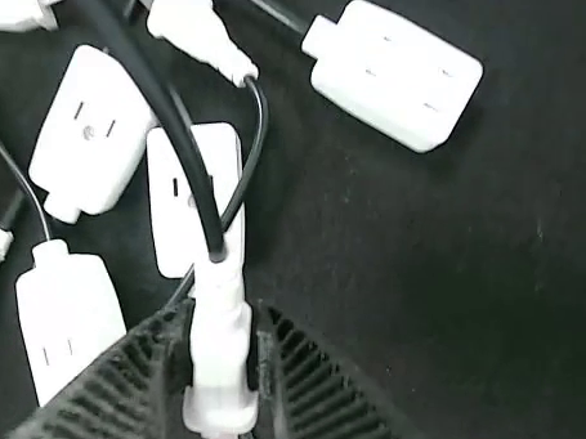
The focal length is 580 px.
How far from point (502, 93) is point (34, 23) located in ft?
0.53

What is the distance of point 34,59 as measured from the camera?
0.21 m

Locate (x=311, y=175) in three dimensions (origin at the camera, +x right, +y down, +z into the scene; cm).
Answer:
(0.6, -1.5, 20.6)

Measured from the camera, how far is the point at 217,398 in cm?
12.3

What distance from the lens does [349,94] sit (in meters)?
0.19

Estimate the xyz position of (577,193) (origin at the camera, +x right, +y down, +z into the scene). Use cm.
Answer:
(9.6, -0.8, 20.6)

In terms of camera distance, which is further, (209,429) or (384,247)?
(384,247)

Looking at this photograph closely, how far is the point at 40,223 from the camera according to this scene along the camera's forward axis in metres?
0.20

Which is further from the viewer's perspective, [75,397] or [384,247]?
[384,247]

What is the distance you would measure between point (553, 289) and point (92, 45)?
0.595ft

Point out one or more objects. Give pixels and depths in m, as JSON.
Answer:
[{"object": "white plug", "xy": [217, 363], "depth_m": 0.122}]

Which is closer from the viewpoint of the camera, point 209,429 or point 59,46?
point 209,429

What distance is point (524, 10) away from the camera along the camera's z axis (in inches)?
8.23

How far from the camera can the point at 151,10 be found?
193 mm

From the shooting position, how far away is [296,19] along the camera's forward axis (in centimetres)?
19.9

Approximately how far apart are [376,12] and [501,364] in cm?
12.4

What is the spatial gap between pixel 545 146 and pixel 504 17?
46 millimetres

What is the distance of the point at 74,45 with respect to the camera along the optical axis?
0.683 ft
